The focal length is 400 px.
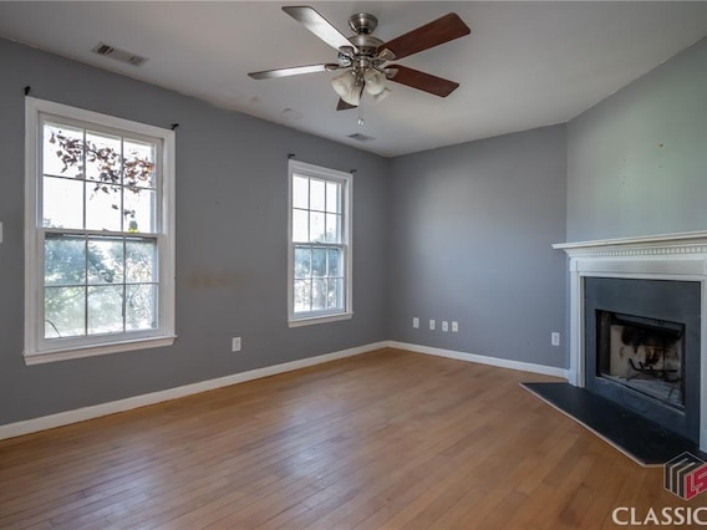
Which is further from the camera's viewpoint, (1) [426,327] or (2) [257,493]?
(1) [426,327]

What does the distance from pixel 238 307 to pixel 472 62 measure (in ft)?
9.52

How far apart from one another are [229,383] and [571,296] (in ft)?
11.0

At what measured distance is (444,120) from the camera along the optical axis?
3983 mm

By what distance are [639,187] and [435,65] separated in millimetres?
1847

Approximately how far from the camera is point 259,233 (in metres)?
4.06

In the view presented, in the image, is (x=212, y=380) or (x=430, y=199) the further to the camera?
(x=430, y=199)

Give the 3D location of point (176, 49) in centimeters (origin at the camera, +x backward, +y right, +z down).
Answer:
(-275, -120, -146)

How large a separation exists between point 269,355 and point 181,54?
9.05 feet

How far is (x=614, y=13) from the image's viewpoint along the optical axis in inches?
87.2

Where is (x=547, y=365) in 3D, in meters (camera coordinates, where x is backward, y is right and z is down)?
(-4.11, 2.04, 1.05)

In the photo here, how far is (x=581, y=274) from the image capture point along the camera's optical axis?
11.8 ft

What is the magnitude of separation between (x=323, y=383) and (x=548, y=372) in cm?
234

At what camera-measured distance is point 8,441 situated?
8.65ft

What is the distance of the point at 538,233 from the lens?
13.8ft

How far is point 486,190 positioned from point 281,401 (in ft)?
10.4

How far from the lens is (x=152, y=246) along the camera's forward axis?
3.38 metres

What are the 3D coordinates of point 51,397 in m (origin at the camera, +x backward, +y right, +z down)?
(-2.84, -2.08, 0.92)

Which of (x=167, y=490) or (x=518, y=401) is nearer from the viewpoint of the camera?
(x=167, y=490)

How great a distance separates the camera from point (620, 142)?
10.6 feet

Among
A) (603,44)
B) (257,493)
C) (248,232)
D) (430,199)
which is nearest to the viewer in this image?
(257,493)

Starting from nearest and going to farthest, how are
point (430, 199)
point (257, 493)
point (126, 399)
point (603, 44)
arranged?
point (257, 493), point (603, 44), point (126, 399), point (430, 199)

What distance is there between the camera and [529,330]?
4.24 m
